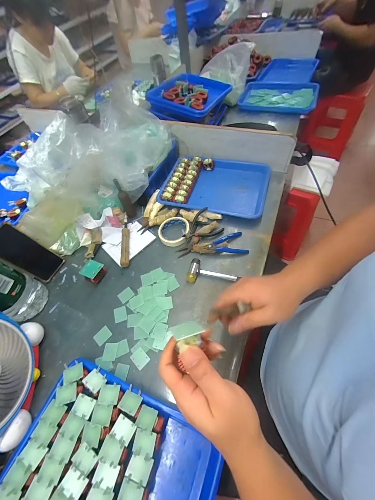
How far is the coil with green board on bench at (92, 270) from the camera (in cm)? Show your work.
Edge pixels: (84, 265), (103, 278)
Real span across the view ≈ 6.2 cm
Span in the image = √((103 − 84)² + (278 − 265)²) = 23 px
Focal length ≈ 200 px
Depth = focal length × real span ÷ span in the image = 200 × 6.2 ÷ 23 = 53.9 cm
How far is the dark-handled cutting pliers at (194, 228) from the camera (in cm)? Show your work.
Edge pixels: (184, 248), (214, 225)
Real span across the view ≈ 10.8 cm
Span in the image = √((214 − 184)² + (248 − 225)²) = 38 px
Depth = focal length × real span ÷ span in the image = 200 × 10.8 ÷ 38 = 56.8 cm
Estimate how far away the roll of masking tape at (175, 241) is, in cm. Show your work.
Edge pixels: (157, 230), (188, 230)
Real span across the view ≈ 9.1 cm
Span in the image = 188 − 157 = 31 px
Depth = focal length × real span ÷ span in the image = 200 × 9.1 ÷ 31 = 58.7 cm
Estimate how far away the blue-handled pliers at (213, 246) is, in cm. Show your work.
Edge pixels: (181, 254), (249, 251)
Real span across the view ≈ 18.6 cm
Span in the image = √((249 − 181)² + (254 − 251)²) = 68 px
Depth = focal length × real span ÷ span in the image = 200 × 18.6 ÷ 68 = 54.7 cm
